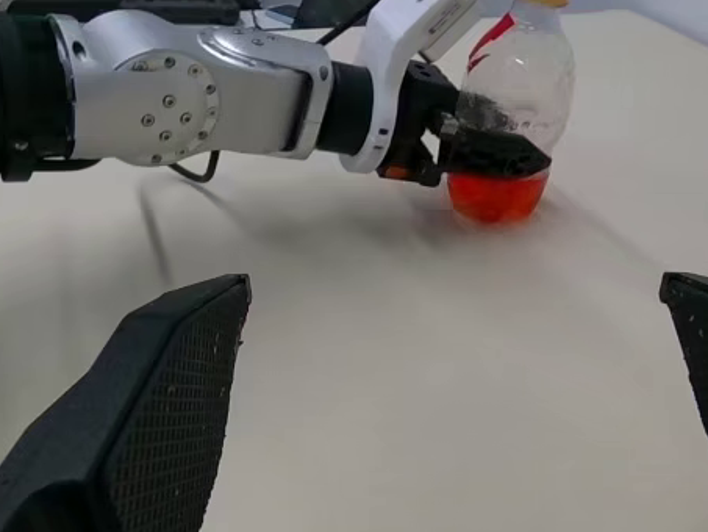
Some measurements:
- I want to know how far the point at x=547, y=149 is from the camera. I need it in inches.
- I'd estimate 14.0 in.
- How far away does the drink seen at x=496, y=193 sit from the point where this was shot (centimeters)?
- The depth is 37.0 cm.
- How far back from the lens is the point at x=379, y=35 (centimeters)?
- Looks like 30.8 cm.
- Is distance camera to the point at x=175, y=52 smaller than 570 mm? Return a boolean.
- True
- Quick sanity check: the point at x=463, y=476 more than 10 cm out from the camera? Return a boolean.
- True
